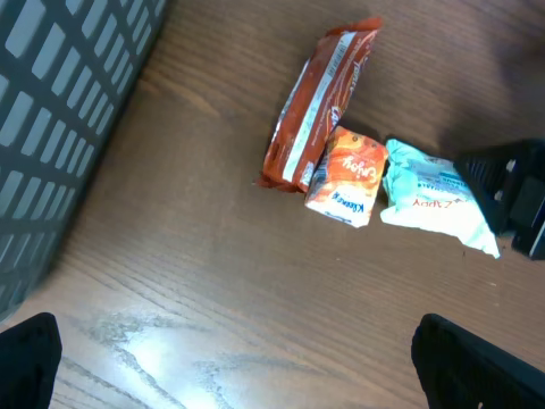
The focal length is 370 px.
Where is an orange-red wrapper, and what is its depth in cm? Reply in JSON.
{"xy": [316, 106], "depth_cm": 31.2}
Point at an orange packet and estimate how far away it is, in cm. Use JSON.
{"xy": [349, 174], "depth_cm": 30.5}
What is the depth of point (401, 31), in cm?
35.6
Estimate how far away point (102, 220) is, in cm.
33.2
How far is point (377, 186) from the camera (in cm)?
30.8
